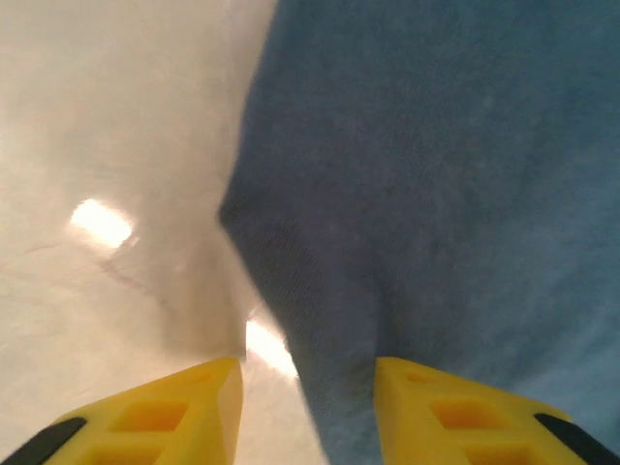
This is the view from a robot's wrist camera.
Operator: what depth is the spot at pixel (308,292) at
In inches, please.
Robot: 3.7 in.
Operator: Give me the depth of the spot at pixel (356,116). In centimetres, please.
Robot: 7.9 cm.
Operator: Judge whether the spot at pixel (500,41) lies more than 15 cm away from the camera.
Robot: No.
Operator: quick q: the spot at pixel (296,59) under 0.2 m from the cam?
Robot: Yes.
